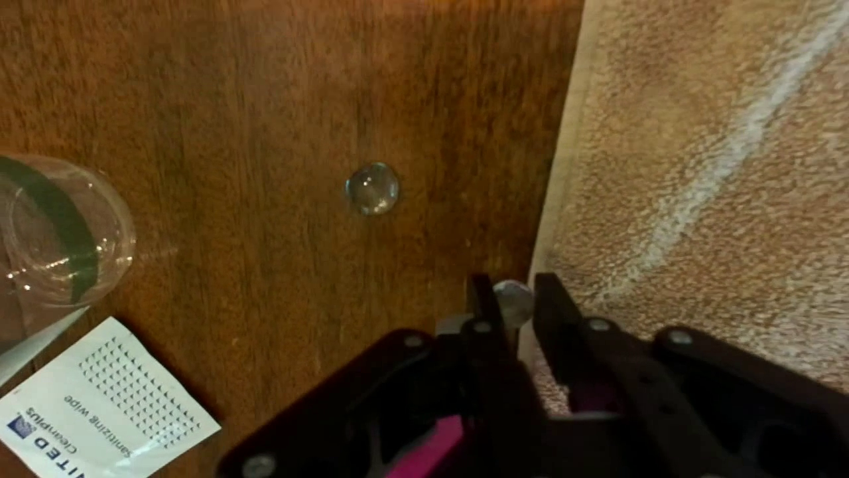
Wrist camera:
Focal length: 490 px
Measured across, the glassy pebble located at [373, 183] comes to 1.9 centimeters.
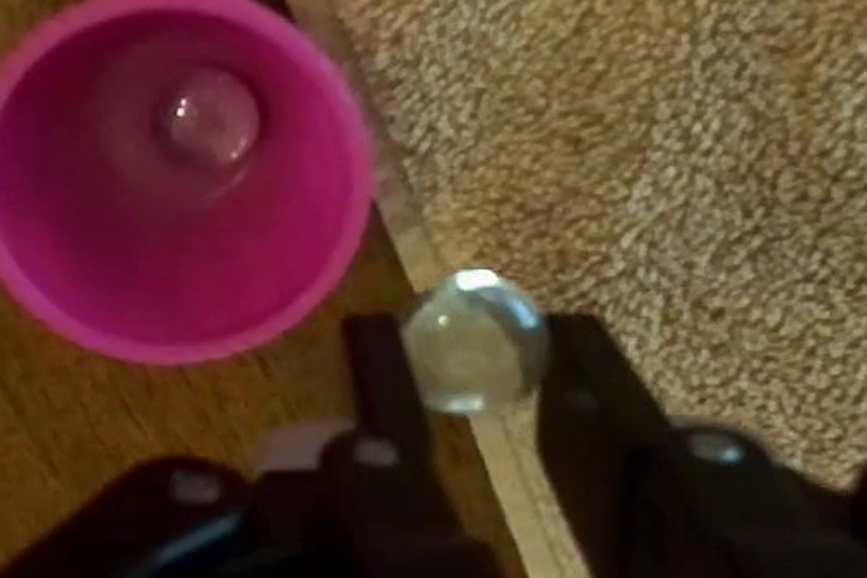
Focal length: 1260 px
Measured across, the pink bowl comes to 6.2 centimeters.
